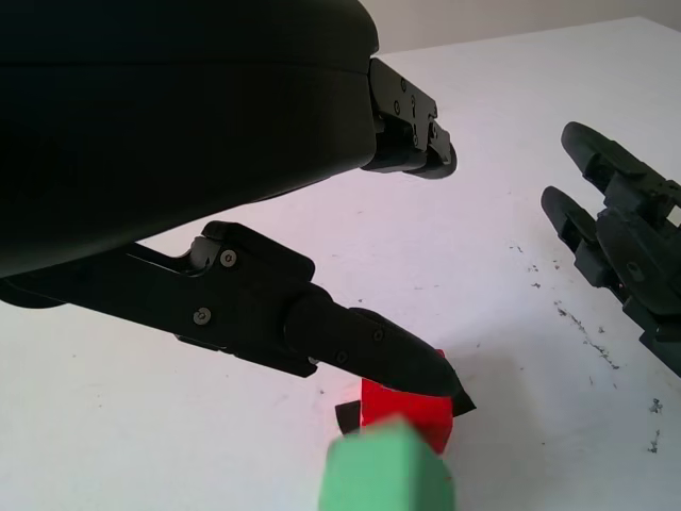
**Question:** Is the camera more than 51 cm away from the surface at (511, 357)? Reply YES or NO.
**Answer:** NO

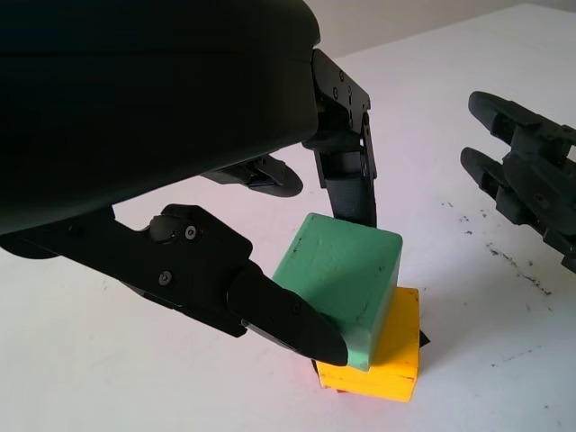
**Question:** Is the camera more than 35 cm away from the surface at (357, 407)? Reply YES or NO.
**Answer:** NO

